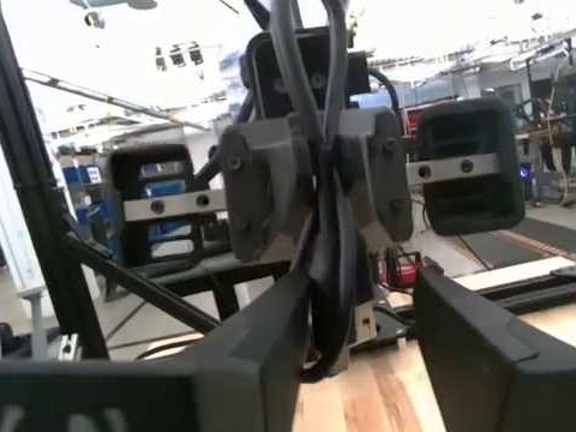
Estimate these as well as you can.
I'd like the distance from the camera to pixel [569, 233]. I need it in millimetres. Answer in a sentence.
The camera is separated from pixel [569, 233] by 3256 mm.
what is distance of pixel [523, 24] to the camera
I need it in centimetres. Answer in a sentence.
Measured from the camera, pixel [523, 24] is 435.4 cm away.
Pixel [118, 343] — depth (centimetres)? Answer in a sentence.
The estimated depth of pixel [118, 343] from the camera is 313.0 cm.
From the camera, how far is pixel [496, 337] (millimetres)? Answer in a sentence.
The z-distance from the camera to pixel [496, 337] is 62 mm.
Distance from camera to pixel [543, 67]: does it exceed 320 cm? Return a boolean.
True
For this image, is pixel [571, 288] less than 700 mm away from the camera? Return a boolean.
True
